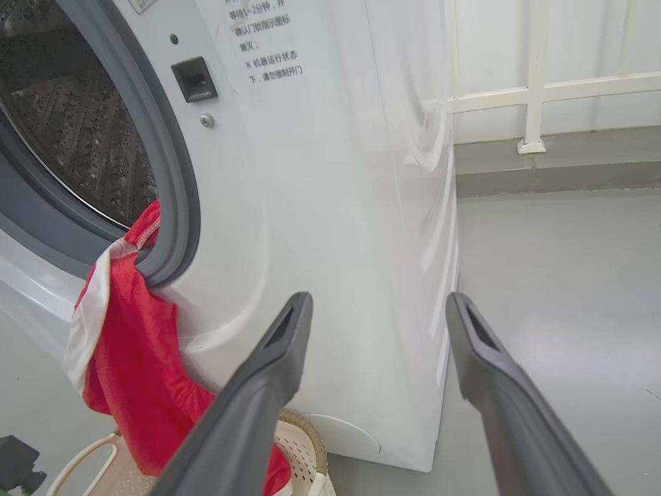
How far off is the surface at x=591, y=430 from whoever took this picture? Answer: around 37.4 cm
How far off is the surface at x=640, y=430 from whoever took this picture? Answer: around 35.4 cm
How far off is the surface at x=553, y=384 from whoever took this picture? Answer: around 44.1 cm
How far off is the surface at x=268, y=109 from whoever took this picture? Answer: around 18.0 cm
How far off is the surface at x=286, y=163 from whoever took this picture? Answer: around 19.4 cm
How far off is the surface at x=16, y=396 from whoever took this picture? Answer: around 75.8 cm
